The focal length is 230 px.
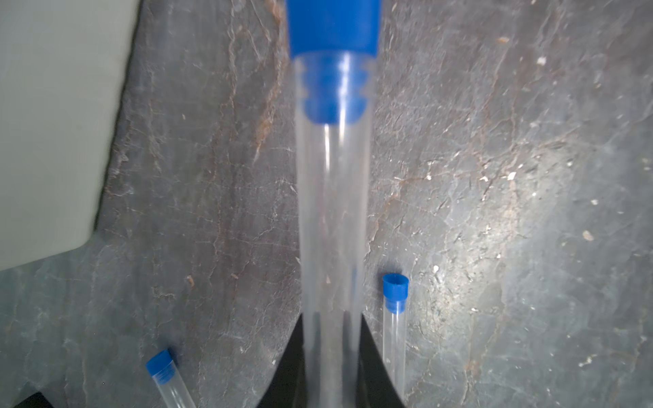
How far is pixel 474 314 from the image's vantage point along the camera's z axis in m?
0.15

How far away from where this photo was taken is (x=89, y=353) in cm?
20.6

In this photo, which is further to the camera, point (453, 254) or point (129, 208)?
point (129, 208)

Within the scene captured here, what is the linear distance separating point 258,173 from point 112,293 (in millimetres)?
168

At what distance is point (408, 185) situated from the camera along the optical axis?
0.497ft

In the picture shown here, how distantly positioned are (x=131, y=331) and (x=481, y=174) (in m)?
0.30

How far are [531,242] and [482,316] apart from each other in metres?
0.05

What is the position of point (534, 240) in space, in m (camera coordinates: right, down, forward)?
(0.127, 0.025, 0.142)

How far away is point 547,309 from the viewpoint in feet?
0.47

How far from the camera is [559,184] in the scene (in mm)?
138

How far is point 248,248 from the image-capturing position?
173mm

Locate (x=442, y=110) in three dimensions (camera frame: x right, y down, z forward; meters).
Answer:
(0.071, -0.052, 0.145)

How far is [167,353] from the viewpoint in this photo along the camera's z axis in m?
0.19

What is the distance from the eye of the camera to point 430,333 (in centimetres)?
15.7

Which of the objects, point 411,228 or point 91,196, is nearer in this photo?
point 411,228

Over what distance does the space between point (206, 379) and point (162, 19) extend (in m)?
0.27
